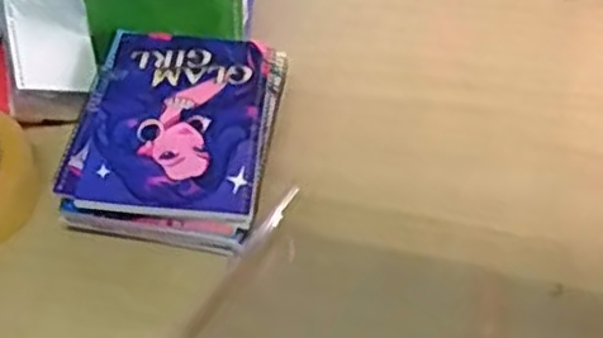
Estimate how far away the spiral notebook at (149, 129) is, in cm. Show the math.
Edges: (72, 133), (264, 152)
Physical span ≈ 17.5 cm
Span in pixels = √((264 - 72)² + (152 - 133)²) = 193 px
Focal length ≈ 840 px
Depth = focal length · physical span / span in pixels = 840 · 17.5 / 193 = 76.2 cm
